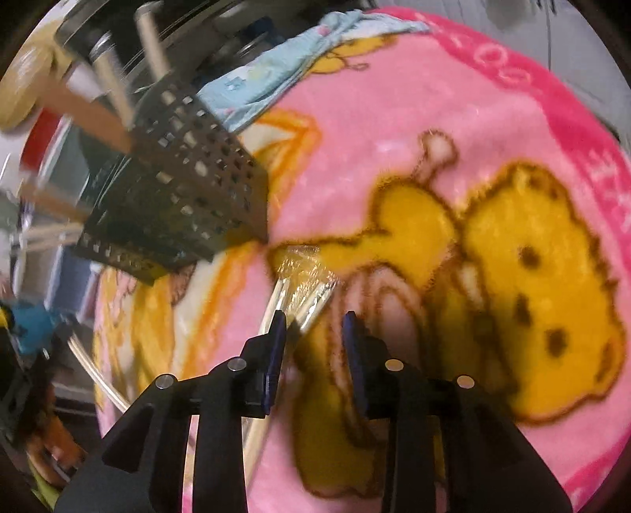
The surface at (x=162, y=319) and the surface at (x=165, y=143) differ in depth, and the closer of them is the surface at (x=165, y=143).
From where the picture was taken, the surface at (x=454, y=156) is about 12 centimetres away.
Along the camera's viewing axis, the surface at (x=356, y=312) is 12 centimetres out.
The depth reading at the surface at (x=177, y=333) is 18 centimetres.
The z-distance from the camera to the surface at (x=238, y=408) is 6 centimetres.
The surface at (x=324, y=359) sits 12 centimetres from the camera.
